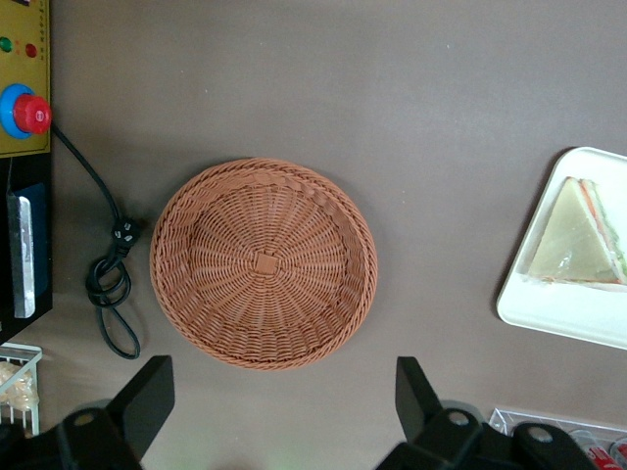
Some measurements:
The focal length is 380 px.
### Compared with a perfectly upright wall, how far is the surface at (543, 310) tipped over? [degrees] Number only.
89

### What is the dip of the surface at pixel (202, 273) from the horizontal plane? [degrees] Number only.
1

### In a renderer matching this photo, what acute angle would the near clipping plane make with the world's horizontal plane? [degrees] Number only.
17

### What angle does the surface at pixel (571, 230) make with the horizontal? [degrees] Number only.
1

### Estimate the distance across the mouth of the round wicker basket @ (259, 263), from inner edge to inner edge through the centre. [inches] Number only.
10.8

